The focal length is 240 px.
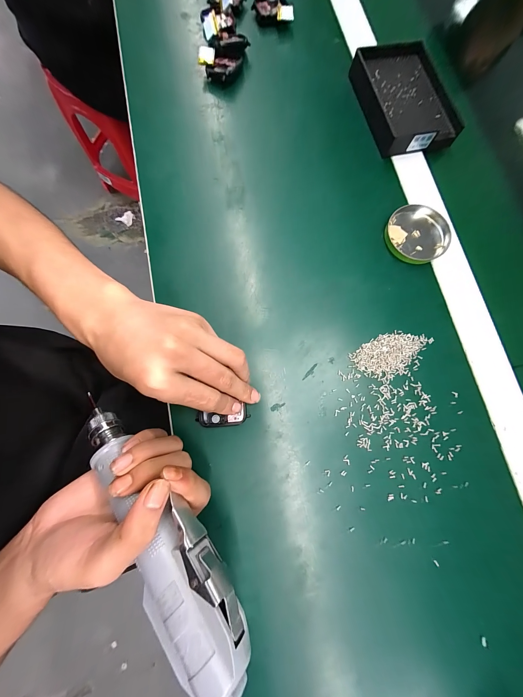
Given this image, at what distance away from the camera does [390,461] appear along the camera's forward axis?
21.9 centimetres

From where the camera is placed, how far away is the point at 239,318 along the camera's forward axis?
24.5 cm

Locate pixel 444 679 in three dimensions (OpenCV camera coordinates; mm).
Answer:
(143, 259, 187)

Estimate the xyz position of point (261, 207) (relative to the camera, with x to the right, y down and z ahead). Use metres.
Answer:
(0.000, -0.164, 0.278)

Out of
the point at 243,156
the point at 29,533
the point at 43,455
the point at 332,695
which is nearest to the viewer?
the point at 29,533

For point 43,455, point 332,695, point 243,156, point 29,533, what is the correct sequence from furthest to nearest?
point 243,156, point 43,455, point 332,695, point 29,533

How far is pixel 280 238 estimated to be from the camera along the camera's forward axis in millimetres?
270

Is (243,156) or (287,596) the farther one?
(243,156)

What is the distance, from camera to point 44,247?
202 millimetres

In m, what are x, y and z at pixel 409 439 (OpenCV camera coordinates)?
(0.138, 0.085, 0.224)

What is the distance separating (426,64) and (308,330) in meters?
0.376

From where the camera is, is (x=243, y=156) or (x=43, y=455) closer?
(x=43, y=455)

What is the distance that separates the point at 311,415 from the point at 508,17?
137.2 cm

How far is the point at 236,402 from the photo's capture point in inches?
8.22

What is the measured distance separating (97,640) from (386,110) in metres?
1.522

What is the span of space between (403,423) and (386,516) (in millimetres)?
83

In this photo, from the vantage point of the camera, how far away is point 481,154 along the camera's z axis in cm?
132.8

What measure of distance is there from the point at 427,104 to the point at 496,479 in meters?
0.419

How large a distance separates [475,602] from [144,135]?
576 millimetres

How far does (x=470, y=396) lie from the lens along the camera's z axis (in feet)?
0.763

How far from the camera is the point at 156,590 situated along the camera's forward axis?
0.139m

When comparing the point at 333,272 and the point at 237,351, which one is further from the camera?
the point at 333,272

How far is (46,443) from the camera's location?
25.4cm
